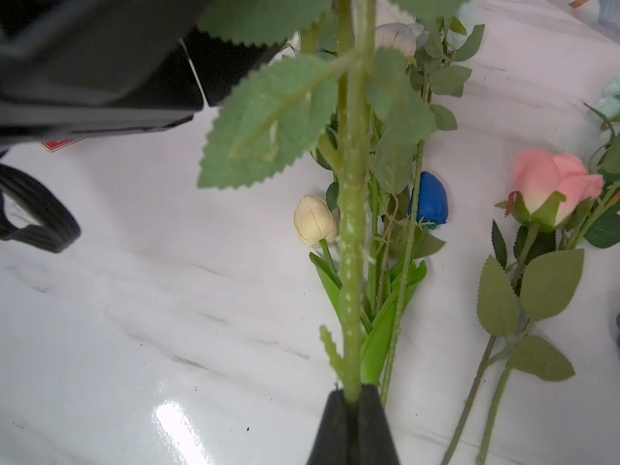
Query: Give your best guess for how wide the large leaf @ 556,270 is. No need to be exact.
Result: 4 centimeters
Query: How wide do my fingers need to spread to hold the bloom @ 314,219? No need to be exact.
Result: 3 centimeters
Query: What's the z-distance of the large leaf @ 556,270 from the camera? No need to be exact.
Result: 25 centimeters
